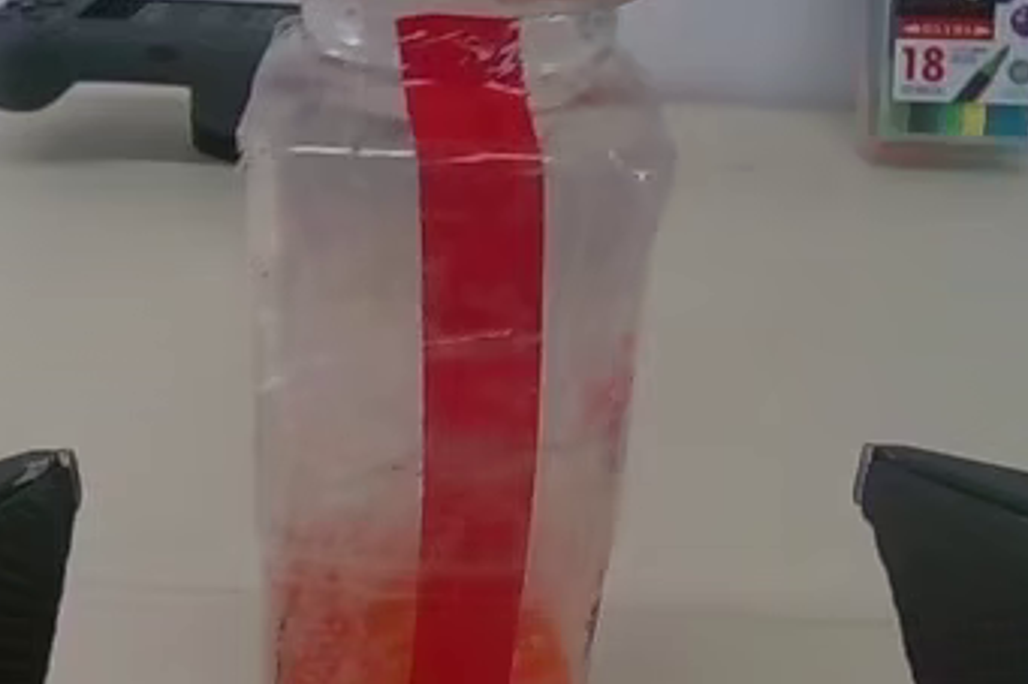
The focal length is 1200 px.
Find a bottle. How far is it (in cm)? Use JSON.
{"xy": [450, 134], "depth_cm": 11.3}
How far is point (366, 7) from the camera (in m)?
0.115
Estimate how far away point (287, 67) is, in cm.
12.3
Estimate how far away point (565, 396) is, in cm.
12.4
